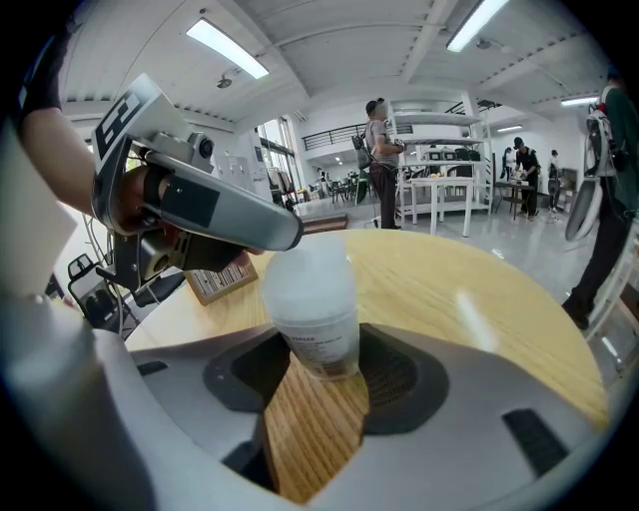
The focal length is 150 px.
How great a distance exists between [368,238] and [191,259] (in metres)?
0.297

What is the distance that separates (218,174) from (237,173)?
492mm

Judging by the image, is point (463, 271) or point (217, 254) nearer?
point (217, 254)

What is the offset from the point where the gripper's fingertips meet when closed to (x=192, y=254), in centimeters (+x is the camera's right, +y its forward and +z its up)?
(-11.0, 0.2, 5.0)

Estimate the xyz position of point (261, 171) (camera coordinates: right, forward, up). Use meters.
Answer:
(-1.525, 3.241, 1.930)

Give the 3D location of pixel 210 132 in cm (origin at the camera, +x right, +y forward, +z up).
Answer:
(-229.9, 212.2, 239.6)

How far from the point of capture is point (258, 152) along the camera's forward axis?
371.1 cm

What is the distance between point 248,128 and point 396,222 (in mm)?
3884

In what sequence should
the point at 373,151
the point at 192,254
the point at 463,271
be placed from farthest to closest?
the point at 373,151, the point at 463,271, the point at 192,254

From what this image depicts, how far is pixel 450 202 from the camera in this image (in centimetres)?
254.7

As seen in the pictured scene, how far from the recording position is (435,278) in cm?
16.4

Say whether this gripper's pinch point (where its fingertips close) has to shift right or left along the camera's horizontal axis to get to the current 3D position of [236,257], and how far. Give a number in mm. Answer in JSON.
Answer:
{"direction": "left", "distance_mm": 72}

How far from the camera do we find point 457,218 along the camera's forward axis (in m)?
2.153

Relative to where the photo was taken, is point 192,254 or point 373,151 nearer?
point 192,254

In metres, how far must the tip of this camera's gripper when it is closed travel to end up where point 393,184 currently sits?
1.886

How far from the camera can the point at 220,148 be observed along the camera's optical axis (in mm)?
2438

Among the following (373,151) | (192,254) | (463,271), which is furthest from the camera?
(373,151)

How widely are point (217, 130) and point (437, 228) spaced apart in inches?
180.75

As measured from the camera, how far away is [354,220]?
316.8 centimetres

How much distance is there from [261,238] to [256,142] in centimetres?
512.2

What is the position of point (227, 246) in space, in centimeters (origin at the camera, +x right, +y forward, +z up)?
(-8.2, 11.5, 0.4)

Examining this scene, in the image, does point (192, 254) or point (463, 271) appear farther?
point (463, 271)

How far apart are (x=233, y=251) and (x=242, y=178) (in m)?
3.257

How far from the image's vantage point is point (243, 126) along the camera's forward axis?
8.831 feet

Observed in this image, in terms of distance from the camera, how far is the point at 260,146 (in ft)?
12.470

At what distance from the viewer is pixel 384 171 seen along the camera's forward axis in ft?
4.927
